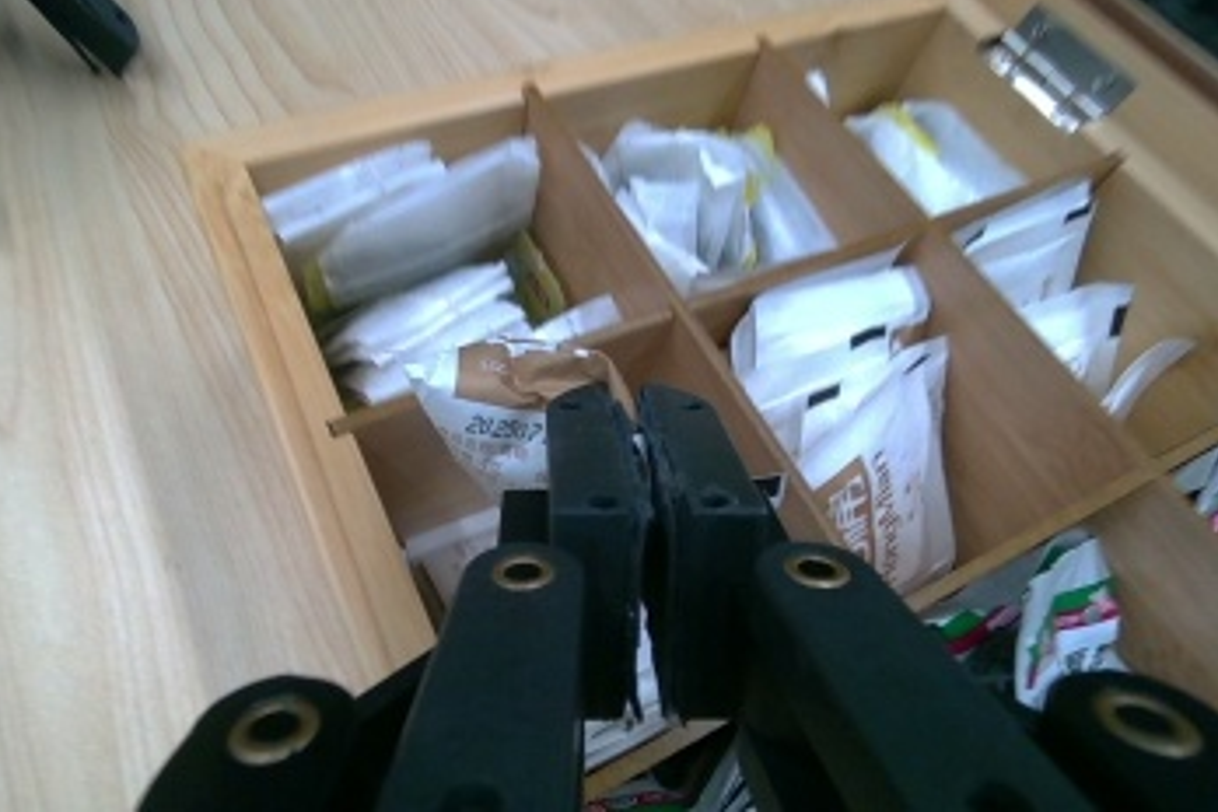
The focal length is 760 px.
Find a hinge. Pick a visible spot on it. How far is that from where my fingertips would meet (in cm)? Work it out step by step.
Where the fingertips would meet: pixel (622, 436), depth: about 11.2 cm
Hinge: pixel (1044, 61), depth: about 21.7 cm
Forward = object depth - fingertip depth = 21.7 - 11.2 = 10.5 cm
Right of the fingertips: about 13.0 cm
Down from the fingertips: about -10.2 cm
Total distance = sqrt(forward^2 + right^2 + down^2) = sqrt(10.5^2 + 13.0^2 + (-10.2)^2) = 19.6 cm
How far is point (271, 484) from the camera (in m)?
0.203
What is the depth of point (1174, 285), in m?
0.195
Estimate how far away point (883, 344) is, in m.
0.172
